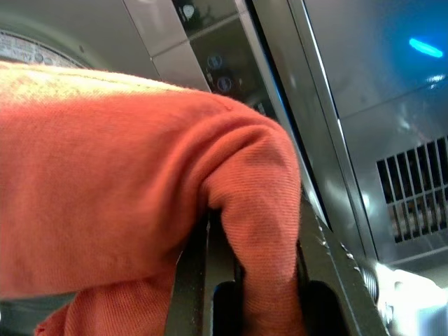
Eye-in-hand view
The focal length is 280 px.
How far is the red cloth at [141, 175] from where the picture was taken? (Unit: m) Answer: Around 0.095 metres.
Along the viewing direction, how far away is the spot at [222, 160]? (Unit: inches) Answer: Around 3.3 inches.
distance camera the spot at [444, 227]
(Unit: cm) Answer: Around 32.9 centimetres.
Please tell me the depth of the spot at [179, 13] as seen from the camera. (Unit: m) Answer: Around 0.250 metres.
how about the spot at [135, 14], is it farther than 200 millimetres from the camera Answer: Yep.
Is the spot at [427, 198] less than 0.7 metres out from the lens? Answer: Yep.
